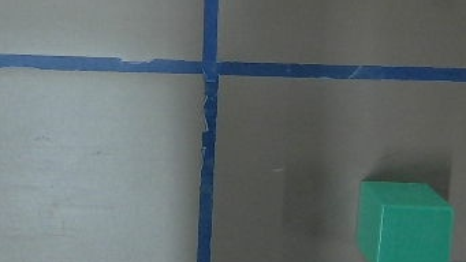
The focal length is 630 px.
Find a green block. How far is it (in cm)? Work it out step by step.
Location: (406, 221)
Endpoints: (358, 227), (451, 231)
Span in the image = sqrt((451 - 358)^2 + (231 - 227)^2) = 93 px
Real span: about 6.3 cm
Depth = focal length * real span / span in the image = 630 * 6.3 / 93 = 42.7 cm
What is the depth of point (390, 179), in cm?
46.5
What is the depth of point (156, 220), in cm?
46.5
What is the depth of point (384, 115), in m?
0.458
